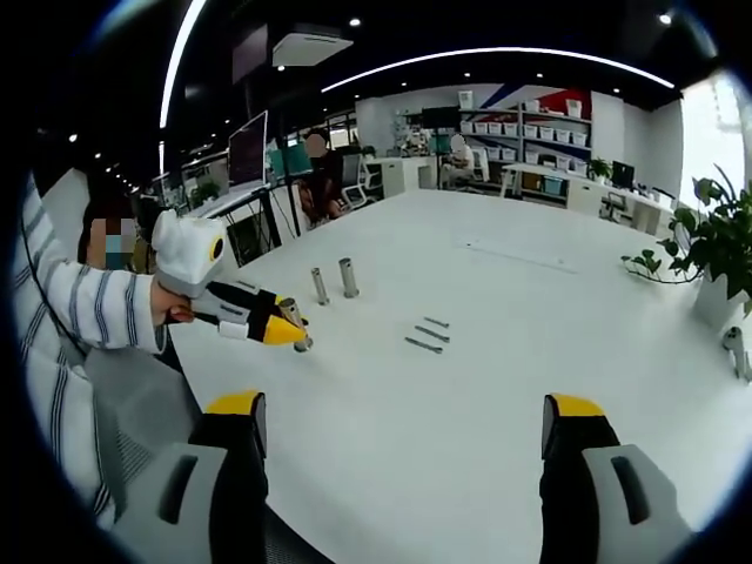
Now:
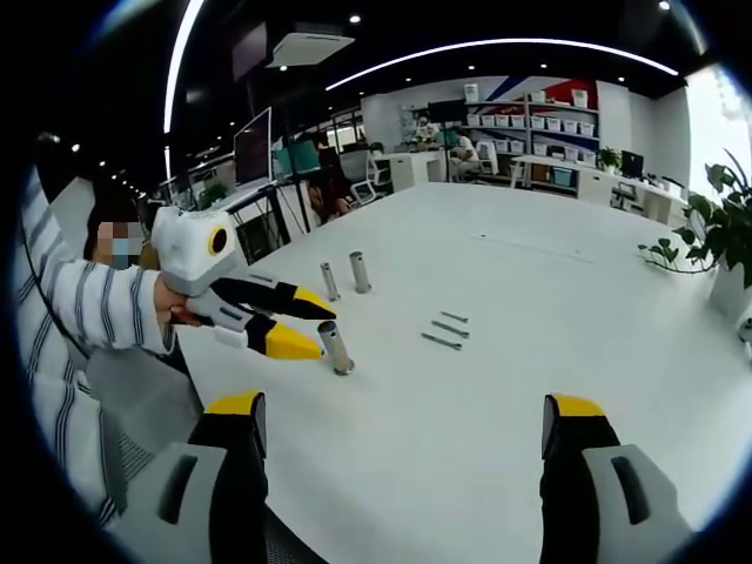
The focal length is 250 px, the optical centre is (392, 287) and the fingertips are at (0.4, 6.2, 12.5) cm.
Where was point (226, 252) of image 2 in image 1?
[220, 256]
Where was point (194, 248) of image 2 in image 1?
[198, 255]
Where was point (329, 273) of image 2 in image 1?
[319, 277]
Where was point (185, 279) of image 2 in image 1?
[188, 282]
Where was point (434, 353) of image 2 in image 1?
[418, 358]
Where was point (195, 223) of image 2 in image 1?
[198, 232]
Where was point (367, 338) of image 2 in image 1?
[354, 342]
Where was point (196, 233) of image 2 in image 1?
[200, 241]
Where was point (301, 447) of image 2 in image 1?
[287, 444]
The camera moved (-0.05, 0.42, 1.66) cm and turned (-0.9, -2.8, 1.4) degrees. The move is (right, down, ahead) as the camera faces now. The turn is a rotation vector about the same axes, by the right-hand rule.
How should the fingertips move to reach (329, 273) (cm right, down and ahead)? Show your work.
In image 1: (319, 277)
Lens distortion: small
With the camera's turn undone = (319, 277) rotated by (0.9, 2.8, -1.4) degrees = (332, 275)
Disparity in x = 332 - 329 = 3 px, too small to triangulate
Estimated depth ~ 36.3 cm
Right of the camera ~ -9.3 cm
Down from the camera ~ -2.2 cm
From the fingertips = (right, down, depth) - fingertips = (-9.3, -2.2, 36.3) - (0.4, 6.2, 12.5) = (-9.7, -8.4, 23.8) cm
Is that point where the fingertips would close? no
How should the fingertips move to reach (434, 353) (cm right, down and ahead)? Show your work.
In image 1: (418, 358)
Lens distortion: small
With the camera's turn undone = (418, 358) rotated by (0.9, 2.8, -1.4) degrees = (432, 353)
Disparity in x = 432 - 434 = -2 px, too small to triangulate
Estimated depth ~ 27.2 cm
Right of the camera ~ 4.8 cm
Down from the camera ~ 7.4 cm
From the fingertips = (right, down, depth) - fingertips = (4.8, 7.4, 27.2) - (0.4, 6.2, 12.5) = (4.4, 1.2, 14.7) cm
Is that point where the fingertips would close? no
